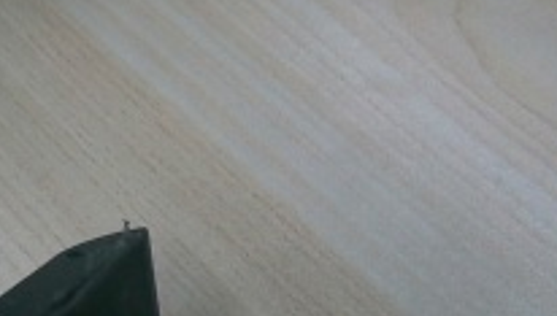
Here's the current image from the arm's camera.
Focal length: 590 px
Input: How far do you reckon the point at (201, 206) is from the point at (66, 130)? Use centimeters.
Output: 3.7 cm
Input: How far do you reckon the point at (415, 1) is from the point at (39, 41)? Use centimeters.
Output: 8.8 cm
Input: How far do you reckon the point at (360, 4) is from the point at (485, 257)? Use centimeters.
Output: 6.8 cm
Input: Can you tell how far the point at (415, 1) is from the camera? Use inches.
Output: 5.4 in
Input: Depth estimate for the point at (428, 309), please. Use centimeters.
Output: 10.3 cm
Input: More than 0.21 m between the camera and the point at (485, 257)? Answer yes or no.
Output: no
